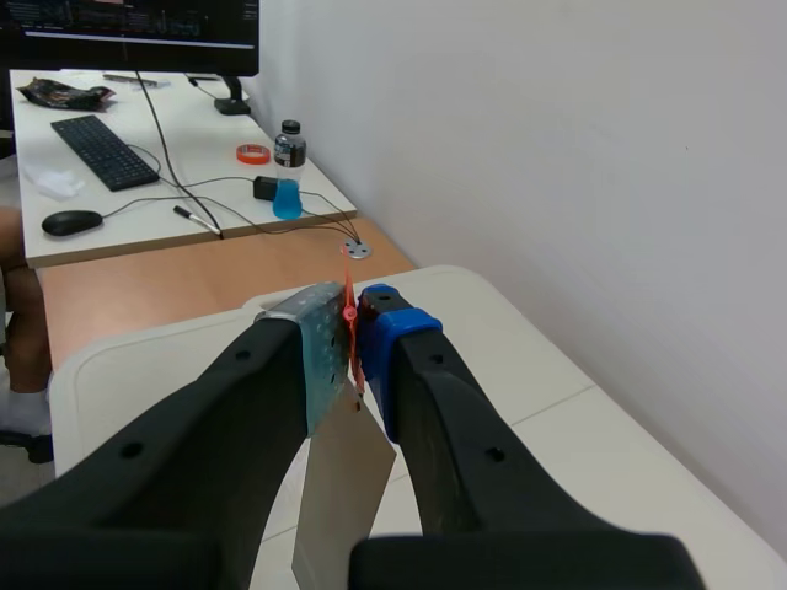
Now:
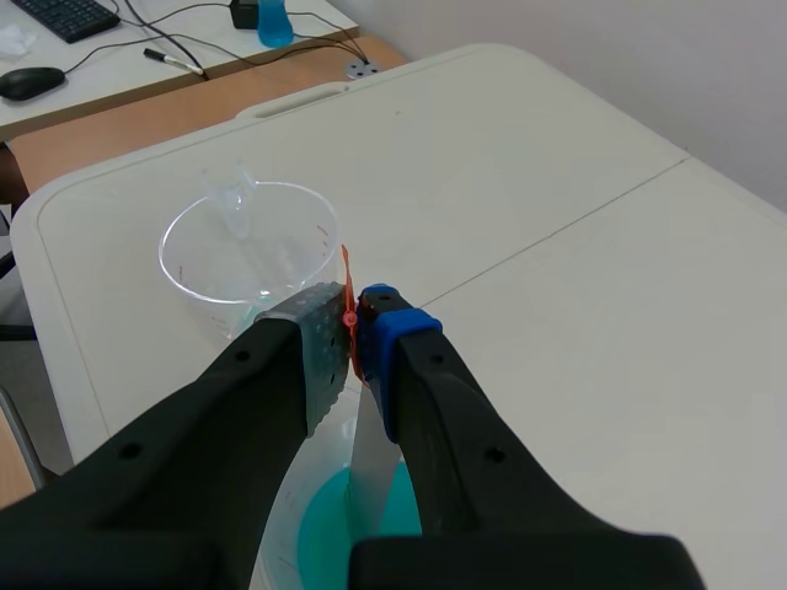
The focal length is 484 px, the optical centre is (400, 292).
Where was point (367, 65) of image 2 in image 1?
[358, 245]
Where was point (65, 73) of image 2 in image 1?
[103, 217]
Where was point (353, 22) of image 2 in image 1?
[352, 206]
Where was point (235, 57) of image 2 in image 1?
[249, 223]
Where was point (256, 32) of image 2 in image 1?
[271, 204]
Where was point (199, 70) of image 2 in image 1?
[217, 230]
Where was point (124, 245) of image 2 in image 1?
[141, 408]
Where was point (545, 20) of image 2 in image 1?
[502, 245]
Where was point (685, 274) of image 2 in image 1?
[578, 487]
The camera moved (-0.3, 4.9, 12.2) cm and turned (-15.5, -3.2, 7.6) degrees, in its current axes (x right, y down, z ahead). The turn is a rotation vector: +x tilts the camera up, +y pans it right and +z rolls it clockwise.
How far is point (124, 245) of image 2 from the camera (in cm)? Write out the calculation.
In image 1: (141, 408)
Lens distortion: small
With the camera's turn undone = (141, 408) rotated by (15.5, 3.2, -7.6) degrees = (191, 303)
Shift in x = 191 − 124 = 67 px
Pixels from centre = 191 − 400 = -209 px
Depth = (focal length × move right − pixels from centre × move ahead) / shift = (484 × (-0.3) − (-209) × 12.2) / 67 = (-145.2 − (-2549.8)) / 67 = 2404.6 / 67 = 35.9 cm
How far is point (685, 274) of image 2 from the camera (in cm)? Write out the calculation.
In image 1: (578, 487)
Lens distortion: small
With the camera's turn undone = (578, 487) rotated by (15.5, 3.2, -7.6) degrees = (612, 324)
Shift in x = 612 − 685 = -73 px
Pixels from centre = 612 − 400 = 212 px
Depth = (focal length × move right − pixels from centre × move ahead) / shift = (484 × (-0.3) − 212 × 12.2) / (-73) = (-145.2 − 2586.4) / (-73) = -2731.6 / (-73) = 37.4 cm
